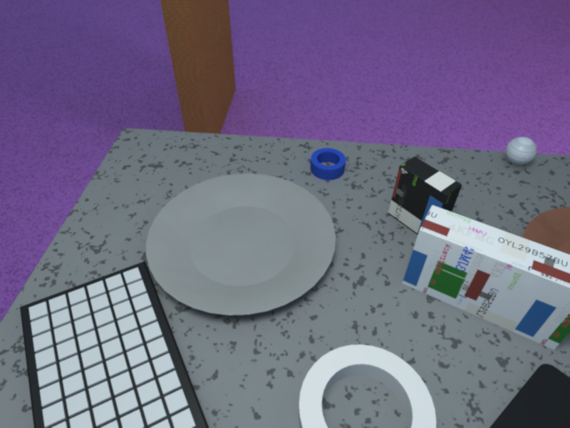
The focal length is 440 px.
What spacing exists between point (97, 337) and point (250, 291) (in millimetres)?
155

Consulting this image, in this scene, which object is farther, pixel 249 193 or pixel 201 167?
pixel 201 167

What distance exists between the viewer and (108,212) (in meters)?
0.564

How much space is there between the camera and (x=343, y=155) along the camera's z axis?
2.030 ft

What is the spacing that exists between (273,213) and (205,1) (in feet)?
3.937

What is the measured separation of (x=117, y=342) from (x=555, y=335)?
41.9 cm

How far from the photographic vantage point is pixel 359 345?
408 millimetres

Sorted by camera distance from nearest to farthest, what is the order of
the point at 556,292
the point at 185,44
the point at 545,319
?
the point at 556,292 → the point at 545,319 → the point at 185,44

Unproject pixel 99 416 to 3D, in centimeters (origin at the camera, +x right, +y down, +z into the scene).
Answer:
(-15.6, 17.1, 36.8)

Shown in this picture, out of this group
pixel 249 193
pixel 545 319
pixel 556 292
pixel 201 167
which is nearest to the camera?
pixel 556 292

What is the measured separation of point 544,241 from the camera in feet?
1.698

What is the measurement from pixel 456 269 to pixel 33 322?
421 mm

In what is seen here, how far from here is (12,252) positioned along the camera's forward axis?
138.7cm

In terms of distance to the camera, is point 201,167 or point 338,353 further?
point 201,167

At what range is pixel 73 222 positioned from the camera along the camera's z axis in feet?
1.807

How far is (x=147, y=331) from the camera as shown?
0.425 meters

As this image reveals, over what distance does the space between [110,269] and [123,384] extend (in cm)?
15.3

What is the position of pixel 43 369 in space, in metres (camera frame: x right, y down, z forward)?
(-0.220, 0.141, 0.397)

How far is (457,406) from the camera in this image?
392 millimetres

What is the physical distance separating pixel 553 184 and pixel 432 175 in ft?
0.771

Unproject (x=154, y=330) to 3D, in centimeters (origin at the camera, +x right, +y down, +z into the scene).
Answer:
(-12.7, 11.3, 42.6)

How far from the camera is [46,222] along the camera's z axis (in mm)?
1482

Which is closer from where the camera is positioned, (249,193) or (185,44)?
(249,193)
